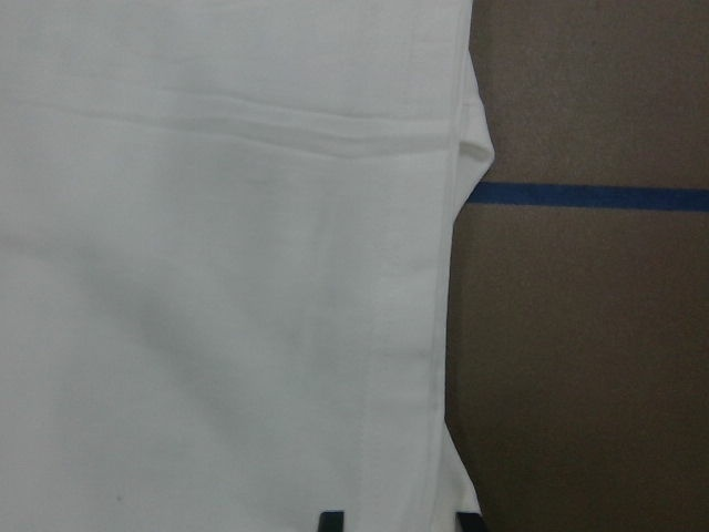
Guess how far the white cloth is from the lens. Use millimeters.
219
